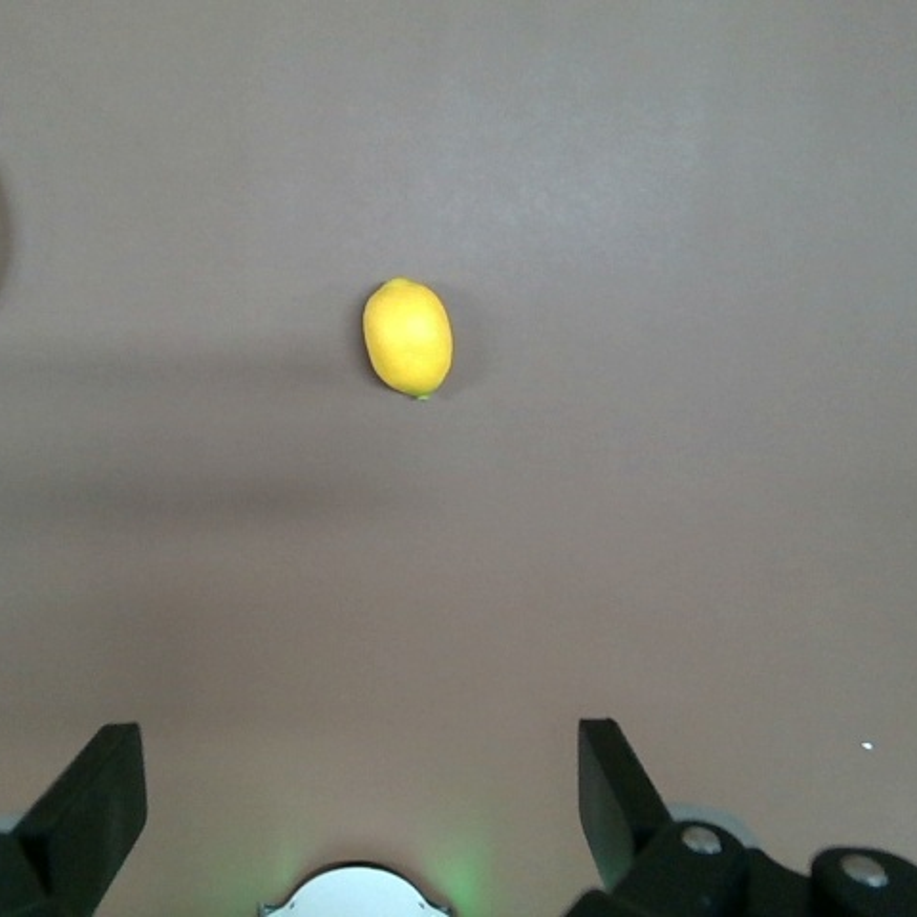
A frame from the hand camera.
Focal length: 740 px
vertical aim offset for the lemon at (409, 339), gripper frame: up 10.4 cm
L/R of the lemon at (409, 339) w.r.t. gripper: right
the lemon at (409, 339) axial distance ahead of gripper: 37.4 cm
